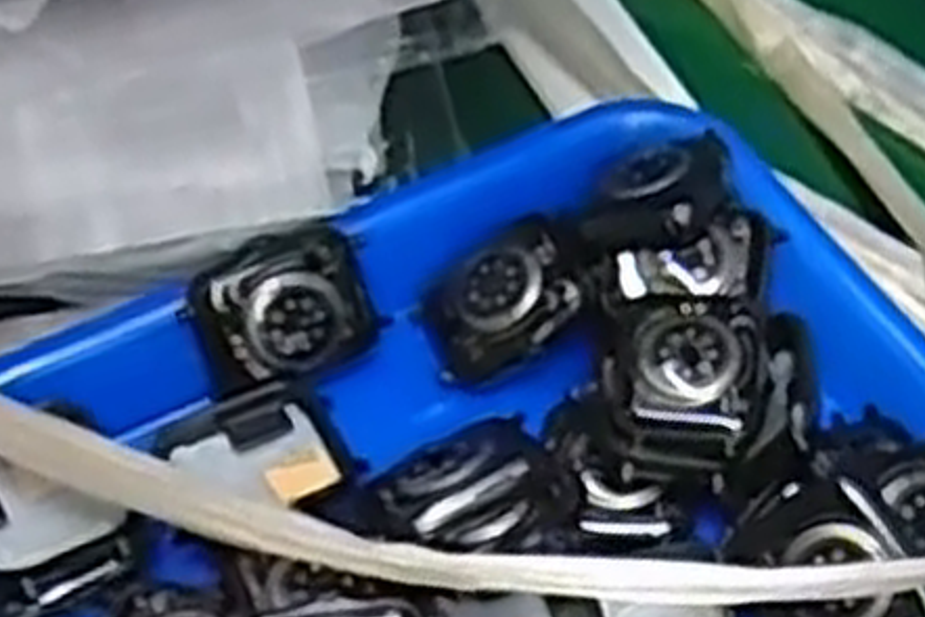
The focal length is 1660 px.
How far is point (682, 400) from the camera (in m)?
0.398
